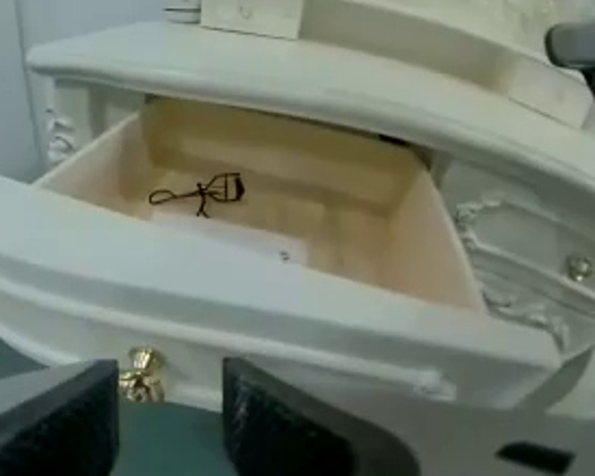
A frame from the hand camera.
Would pixel (94, 184) be farther from the viewpoint than the black curler? Not visible? Then just say "n/a". Answer: nope
